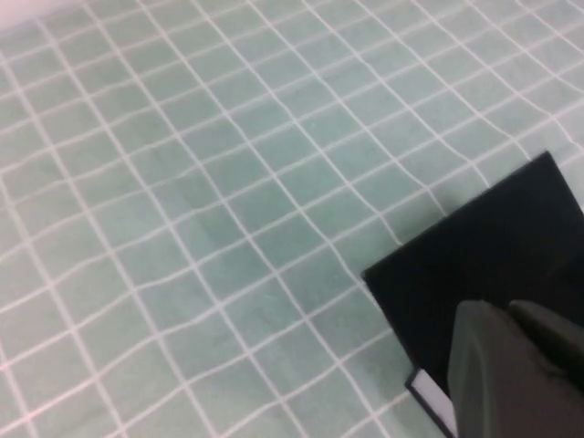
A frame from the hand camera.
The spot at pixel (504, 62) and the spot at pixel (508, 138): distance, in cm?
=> 9.2 centimetres.
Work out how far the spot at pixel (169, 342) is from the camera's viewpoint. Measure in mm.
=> 383 millimetres.
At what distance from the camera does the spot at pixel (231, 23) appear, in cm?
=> 55.2 centimetres.
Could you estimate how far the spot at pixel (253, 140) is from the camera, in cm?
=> 47.5 centimetres.
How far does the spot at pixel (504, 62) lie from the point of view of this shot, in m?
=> 0.517 metres.
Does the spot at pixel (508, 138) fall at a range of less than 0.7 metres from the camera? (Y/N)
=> Y.
